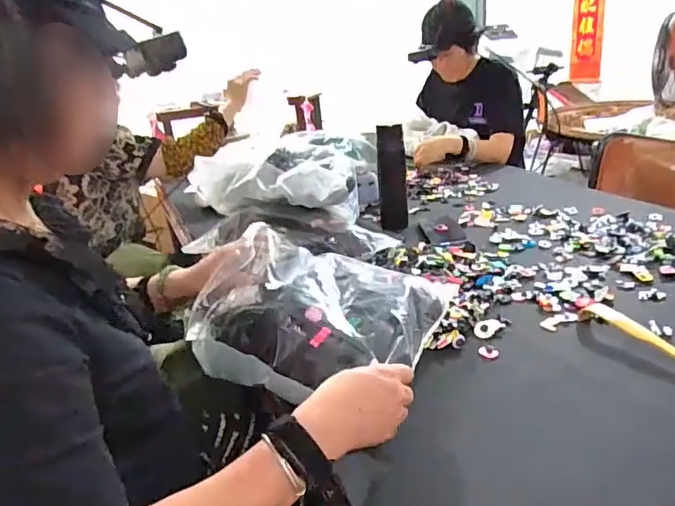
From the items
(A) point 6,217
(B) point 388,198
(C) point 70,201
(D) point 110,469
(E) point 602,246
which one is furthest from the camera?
(C) point 70,201

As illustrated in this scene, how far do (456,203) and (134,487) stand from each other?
0.963m

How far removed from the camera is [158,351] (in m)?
0.925

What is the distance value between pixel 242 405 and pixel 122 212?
789 mm

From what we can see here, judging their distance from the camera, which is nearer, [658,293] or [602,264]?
[658,293]

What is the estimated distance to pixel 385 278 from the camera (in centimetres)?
71.3

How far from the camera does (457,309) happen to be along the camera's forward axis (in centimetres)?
77.5

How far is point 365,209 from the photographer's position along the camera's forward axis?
4.344 ft

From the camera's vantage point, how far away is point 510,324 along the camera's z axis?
0.744m

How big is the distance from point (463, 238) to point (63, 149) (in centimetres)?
74.1

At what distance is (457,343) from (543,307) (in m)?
0.181

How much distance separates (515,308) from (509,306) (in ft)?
0.033

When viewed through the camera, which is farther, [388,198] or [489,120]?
[489,120]

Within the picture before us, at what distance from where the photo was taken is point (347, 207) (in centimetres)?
113.6

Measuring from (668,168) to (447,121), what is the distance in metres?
0.736

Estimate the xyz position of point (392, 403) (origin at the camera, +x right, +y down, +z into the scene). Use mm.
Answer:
(55, 150, 513)

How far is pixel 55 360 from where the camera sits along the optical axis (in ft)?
1.430

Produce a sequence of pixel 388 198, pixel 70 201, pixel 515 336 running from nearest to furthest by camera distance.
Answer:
pixel 515 336 → pixel 388 198 → pixel 70 201

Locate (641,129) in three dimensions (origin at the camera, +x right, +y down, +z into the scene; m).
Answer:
(1.182, -0.480, 1.957)

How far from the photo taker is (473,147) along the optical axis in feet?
5.193

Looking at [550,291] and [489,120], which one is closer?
[550,291]

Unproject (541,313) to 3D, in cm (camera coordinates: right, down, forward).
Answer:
(30.8, 9.2, 76.7)

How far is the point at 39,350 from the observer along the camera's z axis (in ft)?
1.417
